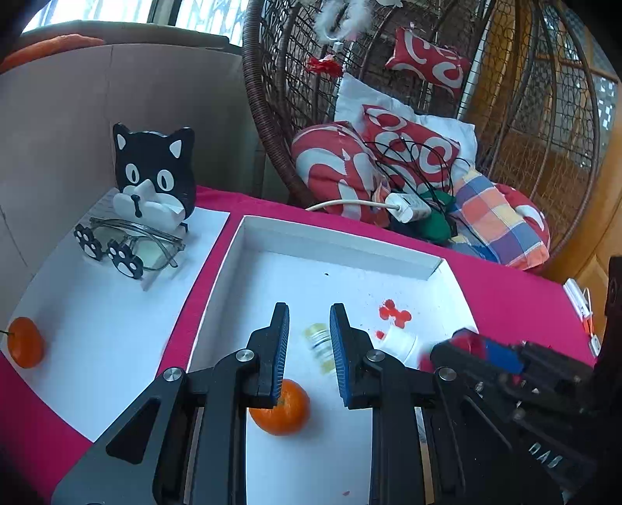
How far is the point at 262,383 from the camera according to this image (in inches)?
2.75

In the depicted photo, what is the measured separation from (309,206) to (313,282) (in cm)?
14.5

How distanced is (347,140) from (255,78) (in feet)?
0.627

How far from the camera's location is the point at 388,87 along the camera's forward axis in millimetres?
708

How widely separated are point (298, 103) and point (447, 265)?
20.22 inches

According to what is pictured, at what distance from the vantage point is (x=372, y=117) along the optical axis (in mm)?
620

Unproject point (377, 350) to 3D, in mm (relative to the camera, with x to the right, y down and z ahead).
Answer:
(25, 35, 80)

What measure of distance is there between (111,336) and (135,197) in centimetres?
13.9

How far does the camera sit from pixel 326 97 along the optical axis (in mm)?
626

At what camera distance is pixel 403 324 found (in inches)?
9.11

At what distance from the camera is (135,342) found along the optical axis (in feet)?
0.487

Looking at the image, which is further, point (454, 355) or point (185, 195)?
point (185, 195)

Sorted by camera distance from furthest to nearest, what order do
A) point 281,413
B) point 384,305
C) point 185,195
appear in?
point 384,305 → point 185,195 → point 281,413

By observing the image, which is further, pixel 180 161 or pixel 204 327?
pixel 180 161

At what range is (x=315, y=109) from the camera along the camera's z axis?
1.967 ft

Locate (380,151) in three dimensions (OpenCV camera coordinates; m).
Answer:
(0.212, -0.298, 0.630)

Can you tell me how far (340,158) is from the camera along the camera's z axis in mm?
351

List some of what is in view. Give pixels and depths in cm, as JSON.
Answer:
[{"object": "white tray", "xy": [334, 245], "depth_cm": 26.2}]
